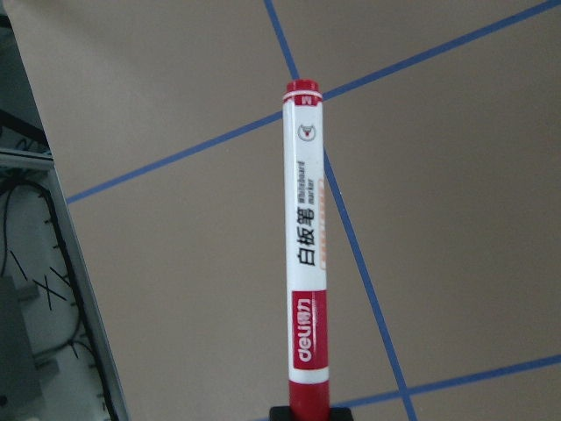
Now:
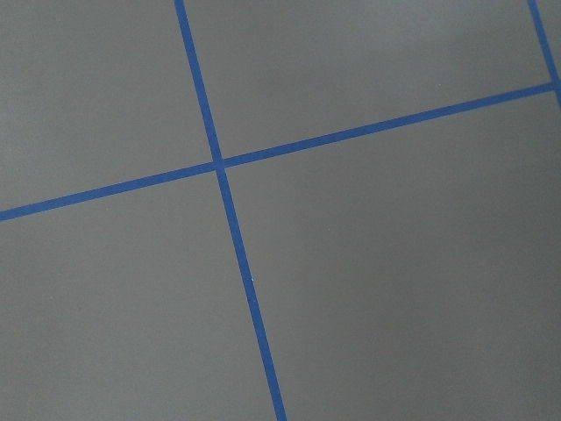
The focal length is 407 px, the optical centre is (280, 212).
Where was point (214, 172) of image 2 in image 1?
hidden
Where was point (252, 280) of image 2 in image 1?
[340, 193]
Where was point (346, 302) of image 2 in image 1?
[421, 205]
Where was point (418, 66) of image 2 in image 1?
out of view
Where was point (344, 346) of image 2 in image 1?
[421, 242]
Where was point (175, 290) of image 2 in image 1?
[283, 205]
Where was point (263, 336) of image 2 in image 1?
[353, 236]
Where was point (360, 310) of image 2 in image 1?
[435, 211]
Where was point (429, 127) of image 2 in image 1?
[494, 39]
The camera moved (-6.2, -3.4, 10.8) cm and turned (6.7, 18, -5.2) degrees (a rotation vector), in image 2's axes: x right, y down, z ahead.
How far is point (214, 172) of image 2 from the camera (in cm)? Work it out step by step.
In image 1: hidden, so can't triangulate
Estimated depth ≈ 43.7 cm
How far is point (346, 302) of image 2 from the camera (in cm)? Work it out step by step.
In image 1: (421, 205)
Lens distortion: small
Without the rotation = (421, 205) rotated by (-6.7, -18, 5.2) degrees = (286, 259)
Disparity in x = 286 − 346 = -60 px
Pixels from centre = 286 − 280 = 6 px
Depth = (focal length × move right − pixels from centre × move ahead) ÷ disparity = (407 × (-6.2) − 6 × 10.8) ÷ (-60) = (-2523.4 − 64.8) ÷ (-60) = -2588.2 ÷ (-60) = 43.1 cm
